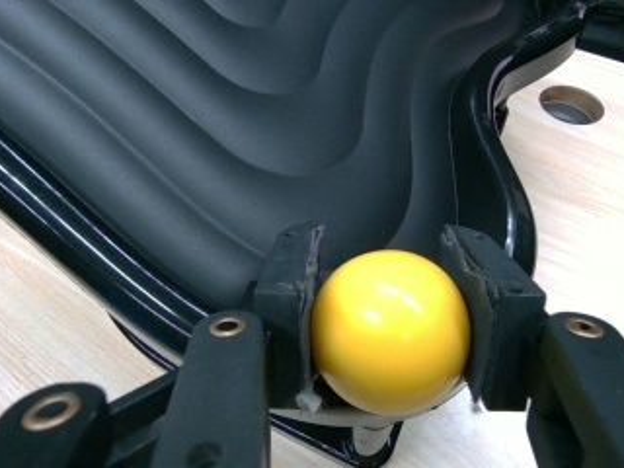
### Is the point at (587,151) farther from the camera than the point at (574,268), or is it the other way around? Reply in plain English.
The more distant is the point at (587,151).

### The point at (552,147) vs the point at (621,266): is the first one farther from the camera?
yes

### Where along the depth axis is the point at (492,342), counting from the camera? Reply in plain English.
I'd estimate 72 mm.

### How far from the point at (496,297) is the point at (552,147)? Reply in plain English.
The distance is about 279 mm.

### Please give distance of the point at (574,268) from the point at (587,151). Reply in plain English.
The distance is about 107 mm.

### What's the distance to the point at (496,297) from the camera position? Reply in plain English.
Roughly 71 mm from the viewpoint.

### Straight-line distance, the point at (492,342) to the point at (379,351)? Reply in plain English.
Looks like 20 mm.

